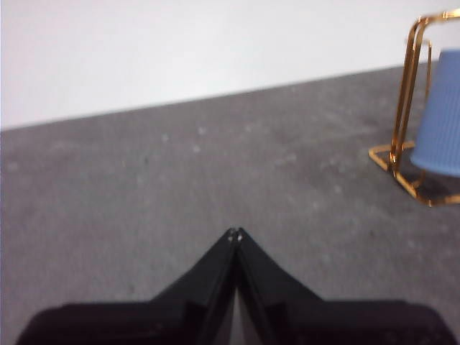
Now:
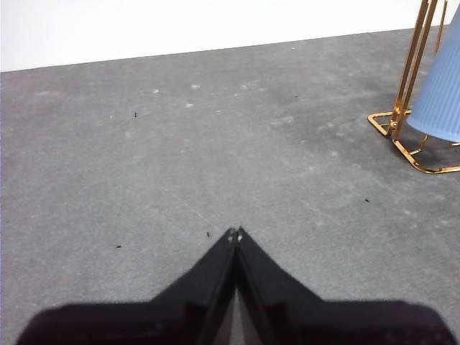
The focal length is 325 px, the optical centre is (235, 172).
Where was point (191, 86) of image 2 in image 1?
[198, 131]
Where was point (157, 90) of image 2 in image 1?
[166, 137]
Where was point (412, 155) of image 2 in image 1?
[413, 188]
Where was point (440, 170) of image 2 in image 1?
[442, 202]
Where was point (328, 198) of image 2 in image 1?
[334, 233]
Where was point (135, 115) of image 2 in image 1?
[146, 161]
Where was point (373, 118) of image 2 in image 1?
[373, 153]
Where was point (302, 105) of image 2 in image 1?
[304, 143]
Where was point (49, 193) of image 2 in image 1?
[65, 240]
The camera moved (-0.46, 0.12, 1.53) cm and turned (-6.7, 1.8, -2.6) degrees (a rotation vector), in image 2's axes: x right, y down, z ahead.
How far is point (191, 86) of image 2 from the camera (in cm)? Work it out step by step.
Same point in image 1: (198, 131)
Lens distortion: small
With the camera's turn undone = (198, 131) rotated by (6.7, -1.8, 2.6) degrees = (189, 89)
Parallax in y = 89 − 86 = 3 px, too small to triangulate
Depth ≈ 53.4 cm
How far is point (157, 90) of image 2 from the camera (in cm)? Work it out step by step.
Same point in image 1: (166, 137)
Lens distortion: small
With the camera's turn undone = (166, 137) rotated by (6.7, -1.8, 2.6) degrees = (156, 94)
Parallax in y = 94 − 90 = 4 px, too small to triangulate
Depth ≈ 52.6 cm
